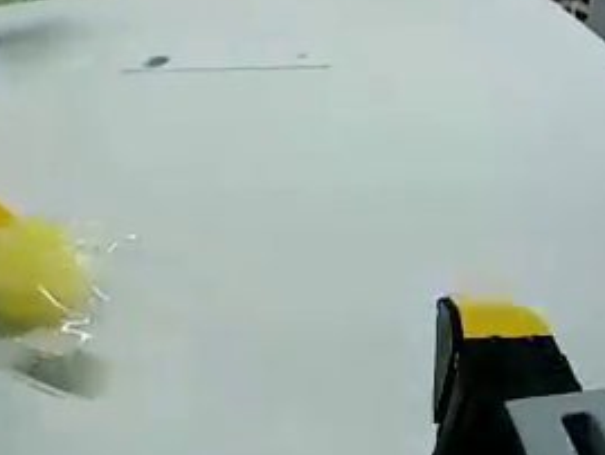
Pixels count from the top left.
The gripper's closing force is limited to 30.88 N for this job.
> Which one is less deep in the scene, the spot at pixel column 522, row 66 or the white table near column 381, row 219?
The white table near column 381, row 219, it seems.
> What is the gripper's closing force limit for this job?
30.88 N
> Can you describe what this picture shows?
A yellow object in clear, shiny plastic sits at the left of a white surface, with a black and yellow gripper finger at the lower right.
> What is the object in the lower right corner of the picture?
A gripper finger
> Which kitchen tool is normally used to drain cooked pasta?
A colander
